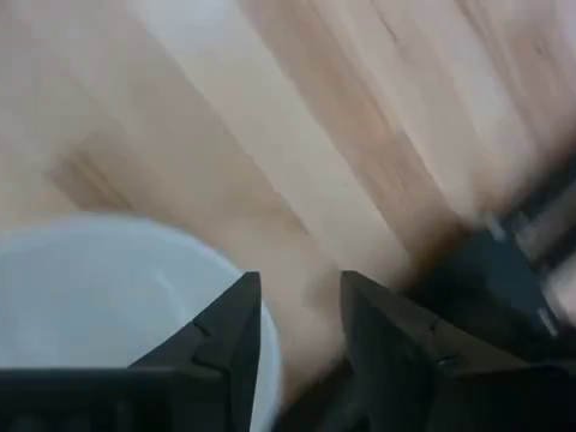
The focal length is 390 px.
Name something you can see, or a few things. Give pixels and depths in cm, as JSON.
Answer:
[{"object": "white bowl", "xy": [69, 299], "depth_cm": 20.5}]

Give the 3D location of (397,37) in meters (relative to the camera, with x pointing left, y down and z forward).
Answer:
(-0.064, -0.105, 0.234)

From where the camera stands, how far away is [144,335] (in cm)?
22.6

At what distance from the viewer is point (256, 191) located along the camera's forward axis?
0.228 metres

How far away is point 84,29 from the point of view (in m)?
0.178

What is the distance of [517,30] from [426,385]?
10.85 inches

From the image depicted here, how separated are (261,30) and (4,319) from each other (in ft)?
0.673

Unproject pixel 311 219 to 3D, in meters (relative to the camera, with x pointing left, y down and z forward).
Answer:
(-0.014, 0.002, 0.245)

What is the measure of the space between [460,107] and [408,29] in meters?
0.063

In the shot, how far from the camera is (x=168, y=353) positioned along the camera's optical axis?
0.062 m

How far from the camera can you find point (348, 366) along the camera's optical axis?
0.275 metres

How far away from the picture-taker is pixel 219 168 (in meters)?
0.217

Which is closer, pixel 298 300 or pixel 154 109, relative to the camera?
pixel 154 109

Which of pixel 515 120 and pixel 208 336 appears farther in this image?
pixel 515 120

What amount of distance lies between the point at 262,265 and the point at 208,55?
0.406 ft

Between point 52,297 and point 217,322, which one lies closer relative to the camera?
point 217,322

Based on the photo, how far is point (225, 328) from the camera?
0.234 ft

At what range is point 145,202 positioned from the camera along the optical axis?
20.7 cm
